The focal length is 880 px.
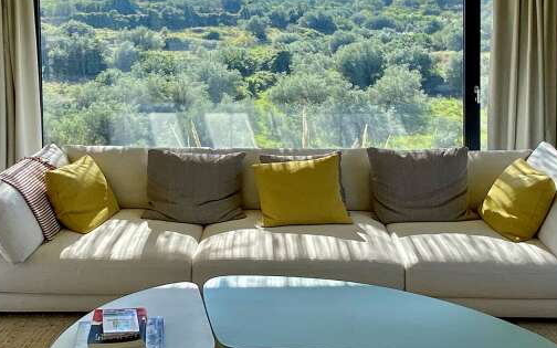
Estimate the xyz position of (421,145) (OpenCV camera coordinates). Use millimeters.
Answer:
(1078, -217, 6646)

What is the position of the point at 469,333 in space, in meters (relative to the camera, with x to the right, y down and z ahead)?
(0.68, 0.57, 3.16)

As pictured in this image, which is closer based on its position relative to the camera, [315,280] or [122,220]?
[315,280]

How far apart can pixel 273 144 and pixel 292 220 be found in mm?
2066

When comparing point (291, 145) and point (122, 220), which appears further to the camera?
point (291, 145)

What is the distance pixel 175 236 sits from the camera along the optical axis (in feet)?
14.6

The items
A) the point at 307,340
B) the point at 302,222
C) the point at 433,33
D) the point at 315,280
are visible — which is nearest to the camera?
the point at 307,340

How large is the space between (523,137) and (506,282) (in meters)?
2.54

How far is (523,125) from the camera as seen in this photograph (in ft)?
21.1

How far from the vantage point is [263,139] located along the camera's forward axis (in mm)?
6643

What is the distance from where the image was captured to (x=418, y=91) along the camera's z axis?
6.63 meters

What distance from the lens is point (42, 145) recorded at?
6.65 m

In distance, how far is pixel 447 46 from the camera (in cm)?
659

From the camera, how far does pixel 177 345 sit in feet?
9.97

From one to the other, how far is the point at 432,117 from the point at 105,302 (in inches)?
129

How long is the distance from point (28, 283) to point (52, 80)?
2.77 metres

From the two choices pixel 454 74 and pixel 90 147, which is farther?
pixel 454 74

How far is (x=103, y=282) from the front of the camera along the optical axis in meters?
4.19

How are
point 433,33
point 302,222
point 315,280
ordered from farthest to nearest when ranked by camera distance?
point 433,33
point 302,222
point 315,280

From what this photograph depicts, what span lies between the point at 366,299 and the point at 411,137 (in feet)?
10.8

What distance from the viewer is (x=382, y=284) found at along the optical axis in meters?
4.18

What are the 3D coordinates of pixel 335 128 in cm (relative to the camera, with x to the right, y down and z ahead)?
(43, -34, 663)

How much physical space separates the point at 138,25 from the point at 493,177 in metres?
3.00
